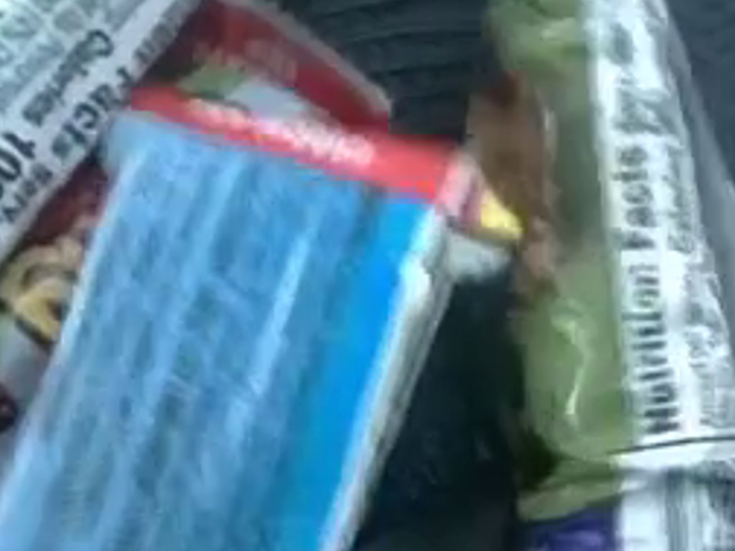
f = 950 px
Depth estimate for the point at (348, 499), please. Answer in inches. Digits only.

3.3

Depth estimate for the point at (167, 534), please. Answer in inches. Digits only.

3.4

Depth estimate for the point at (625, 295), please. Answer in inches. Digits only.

3.4

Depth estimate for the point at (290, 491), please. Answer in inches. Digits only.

3.4

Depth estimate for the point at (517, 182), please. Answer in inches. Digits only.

3.9

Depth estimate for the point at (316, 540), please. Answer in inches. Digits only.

3.3

